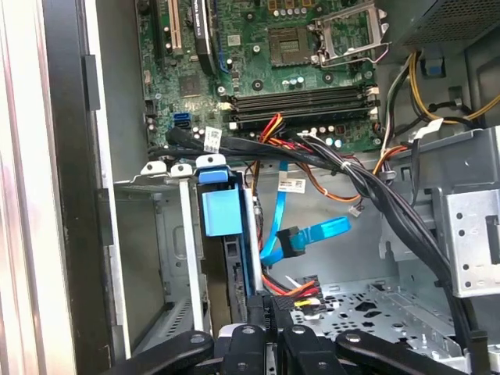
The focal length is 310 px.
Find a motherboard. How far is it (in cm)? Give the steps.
Position in the image: (228, 64)
Endpoints: (143, 75), (373, 75)
Size in pixels = 373 - 143 = 230 px
Physical size ≈ 24.2 cm
Depth = focal length · physical size / size in pixels = 310 · 24.2 / 230 = 32.6 cm
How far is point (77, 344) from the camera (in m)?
0.163
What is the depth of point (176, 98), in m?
0.326
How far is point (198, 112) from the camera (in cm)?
32.6
